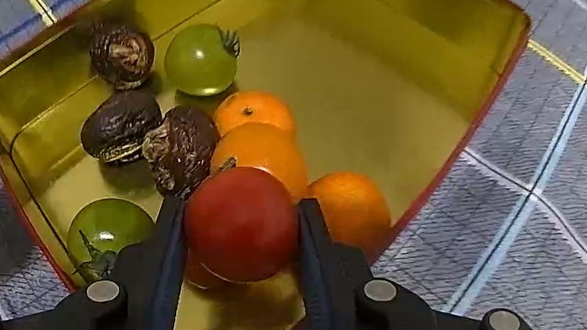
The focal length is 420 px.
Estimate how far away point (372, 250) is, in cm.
12.1
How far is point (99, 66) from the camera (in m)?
0.213
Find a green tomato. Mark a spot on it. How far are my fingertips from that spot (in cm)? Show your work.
Where the fingertips would meet: pixel (242, 218), depth ≈ 12.9 cm
Green tomato: pixel (201, 58), depth ≈ 20.1 cm
Forward = object depth − fingertip depth = 20.1 − 12.9 = 7.2 cm
Right of the fingertips ≈ -1.9 cm
Down from the fingertips ≈ -5.7 cm
Total distance = √(forward² + right² + down²) = √(7.2² + (-1.9)² + (-5.7)²) = 9.4 cm
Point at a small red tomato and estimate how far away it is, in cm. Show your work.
Location: (240, 217)
Edge pixels: (241, 167), (241, 281)
Span in pixels = 281 − 167 = 114 px
Physical span ≈ 3.0 cm
Depth = focal length × physical span / span in pixels = 420 × 3.0 / 114 = 11.1 cm
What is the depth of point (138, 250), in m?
0.091
